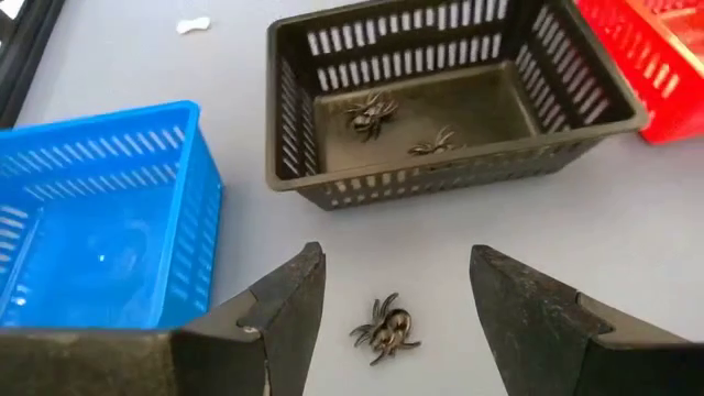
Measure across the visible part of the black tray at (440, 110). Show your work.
Physical size ≈ 15.6 cm
Edges: (267, 119), (612, 60)
Size in pixels = √((612 - 267)² + (119 - 60)²) = 350 px
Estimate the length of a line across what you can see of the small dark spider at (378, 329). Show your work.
Physical size ≈ 2.8 cm
Edges: (355, 339), (410, 317)
Size in pixels = √((410 - 355)² + (339 - 317)²) = 59 px
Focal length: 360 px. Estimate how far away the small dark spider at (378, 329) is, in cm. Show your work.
Depth = focal length · physical size / size in pixels = 360 · 2.8 / 59 = 17.1 cm
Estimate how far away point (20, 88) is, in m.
0.291
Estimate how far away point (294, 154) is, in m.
0.178
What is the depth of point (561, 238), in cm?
17.8
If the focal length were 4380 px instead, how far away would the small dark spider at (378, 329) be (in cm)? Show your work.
Depth = focal length · physical size / size in pixels = 4380 · 2.8 / 59 = 207.9 cm
